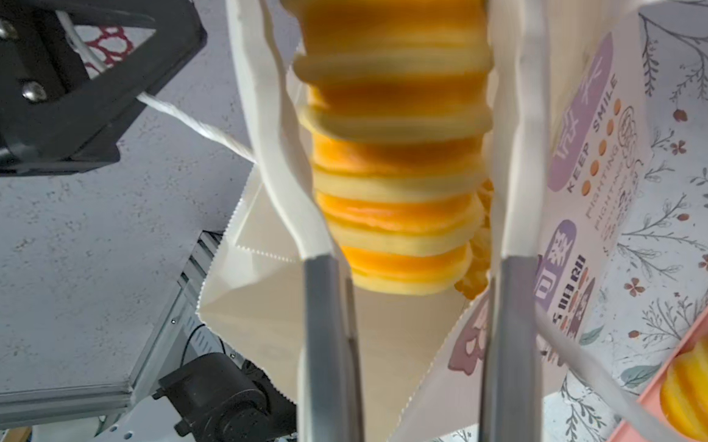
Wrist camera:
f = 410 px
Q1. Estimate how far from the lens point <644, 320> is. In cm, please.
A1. Its depth is about 29.2 centimetres.

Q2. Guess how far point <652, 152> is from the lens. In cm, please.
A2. 31.3 centimetres from the camera.

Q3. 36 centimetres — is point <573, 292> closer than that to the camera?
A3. yes

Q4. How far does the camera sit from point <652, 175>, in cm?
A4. 31.2 centimetres, roughly.

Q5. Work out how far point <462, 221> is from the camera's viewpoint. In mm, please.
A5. About 116 millimetres from the camera.

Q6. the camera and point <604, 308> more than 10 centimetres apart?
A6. yes

